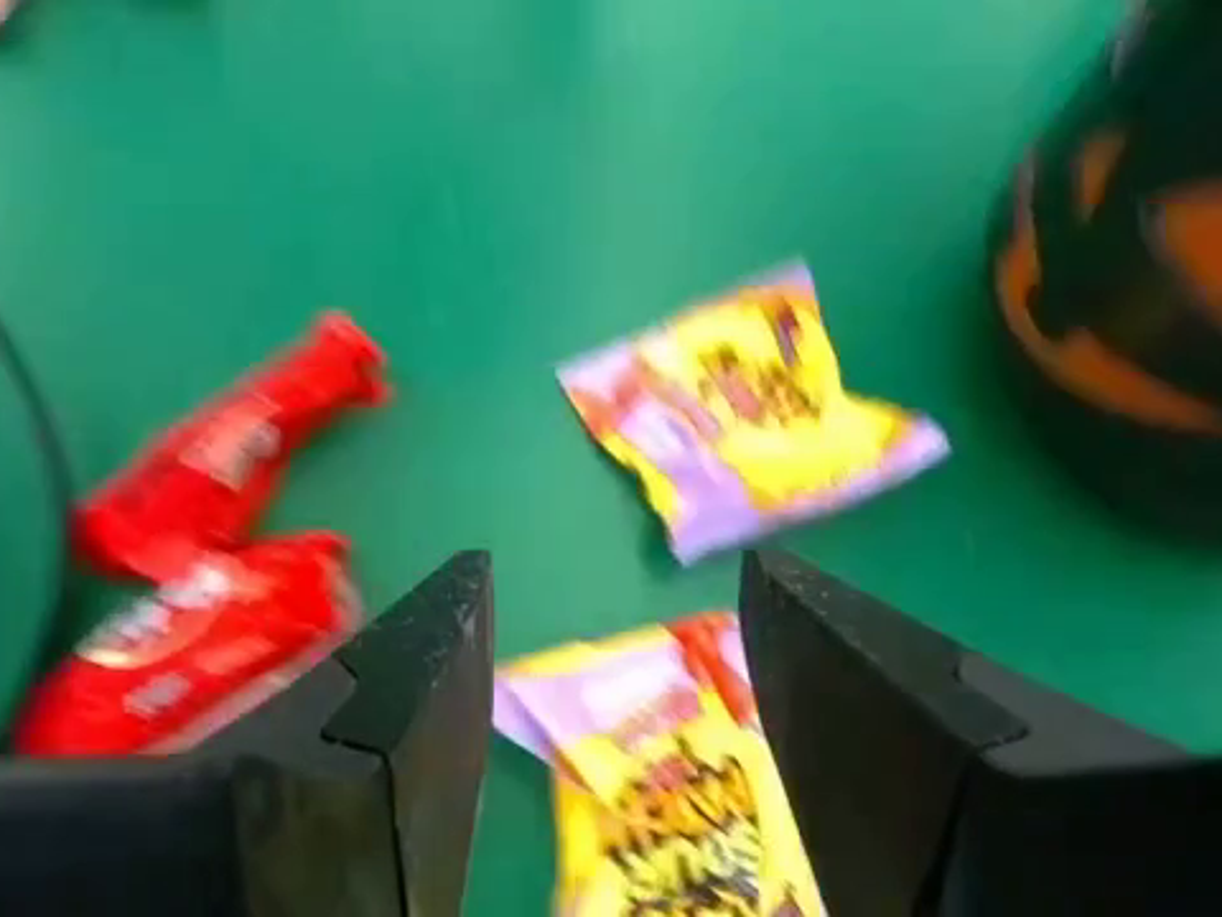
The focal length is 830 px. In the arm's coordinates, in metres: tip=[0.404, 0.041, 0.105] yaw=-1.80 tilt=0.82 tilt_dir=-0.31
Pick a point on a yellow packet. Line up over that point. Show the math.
Yellow packet: pixel (675, 780)
Where the gripper would land: (548, 703)
Error right in the image ≈ 0.028 m
Error up in the image ≈ -0.016 m
Image right, in the arm's axes = (cos(yaw), sin(yaw)) = (cos(-1.80), sin(-1.80)) = (-0.227, -0.974)
Image up, in the arm's axes = (-sin(yaw), cos(yaw)) = (0.974, -0.227)
Move = error right × image right + error up × image up = 0.028 × (-0.227, -0.974) + (-0.016) × (0.974, -0.227) = (-0.022, -0.024) m
Target = tip + move = (0.404, 0.041) + (-0.022, -0.024) = (0.382, 0.017) m
Length of the move = √((-0.022)² + (-0.024)²) = 0.033 m
Already lined up (within 0.02 m)? 0.033 ≥ 0.02, so no
